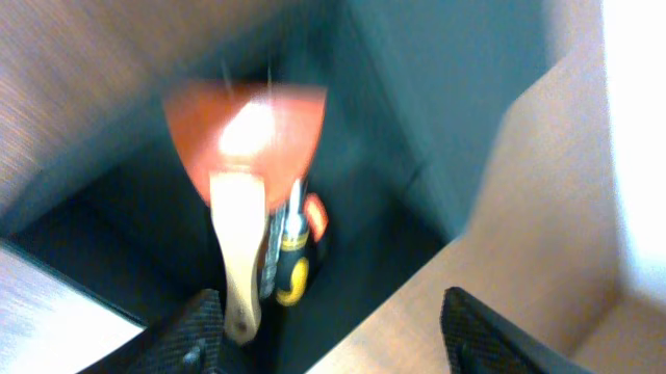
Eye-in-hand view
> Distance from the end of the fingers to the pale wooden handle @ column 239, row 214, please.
13.7 centimeters
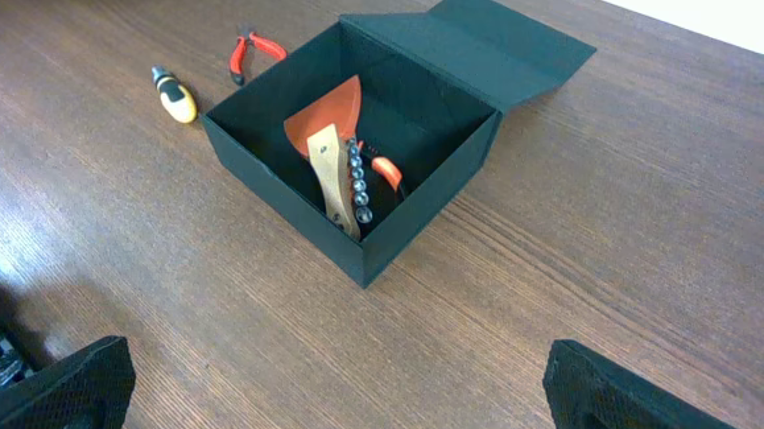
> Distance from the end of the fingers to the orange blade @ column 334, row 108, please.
36.5 centimeters
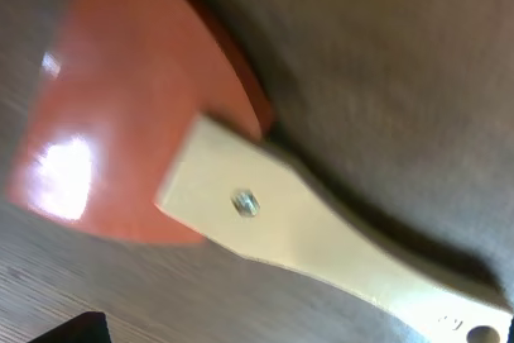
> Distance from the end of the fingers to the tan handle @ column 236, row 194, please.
4.9 centimeters
